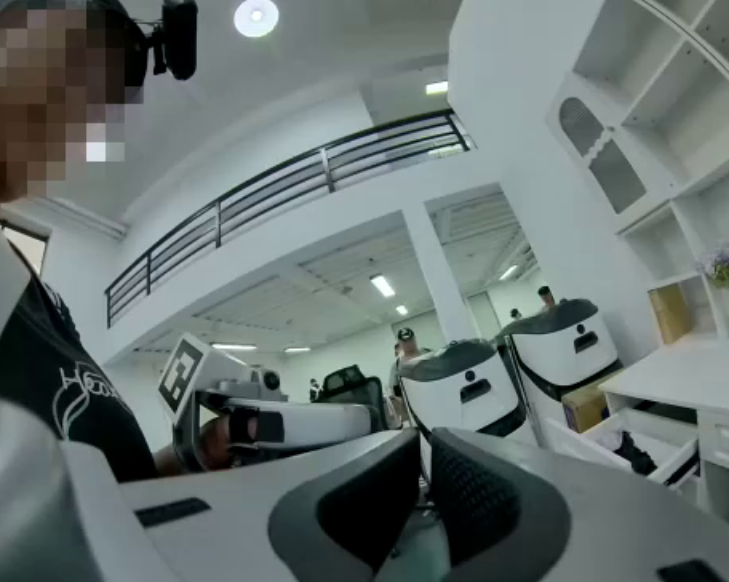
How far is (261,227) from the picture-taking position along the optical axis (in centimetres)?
262.6

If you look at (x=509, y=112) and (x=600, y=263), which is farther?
(x=509, y=112)

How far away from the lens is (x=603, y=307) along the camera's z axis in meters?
1.08

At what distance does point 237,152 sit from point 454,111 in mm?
3151

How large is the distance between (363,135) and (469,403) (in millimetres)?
3140

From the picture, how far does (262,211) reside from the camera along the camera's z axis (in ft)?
9.70

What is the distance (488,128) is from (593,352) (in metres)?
2.19

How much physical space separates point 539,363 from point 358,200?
2.11m

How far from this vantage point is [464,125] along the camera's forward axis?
2437 mm

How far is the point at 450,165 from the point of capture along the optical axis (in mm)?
2200

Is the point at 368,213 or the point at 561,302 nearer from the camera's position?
the point at 561,302

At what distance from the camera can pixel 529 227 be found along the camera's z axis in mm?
1784

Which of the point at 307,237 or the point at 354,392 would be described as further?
the point at 307,237

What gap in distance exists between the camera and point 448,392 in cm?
103.4

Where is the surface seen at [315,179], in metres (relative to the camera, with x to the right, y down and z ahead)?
(-0.619, -1.332, 2.855)

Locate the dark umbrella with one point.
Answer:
(635, 453)

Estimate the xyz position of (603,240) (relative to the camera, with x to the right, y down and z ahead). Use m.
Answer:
(1.359, -0.330, 0.965)

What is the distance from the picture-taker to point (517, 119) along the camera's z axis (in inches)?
55.51
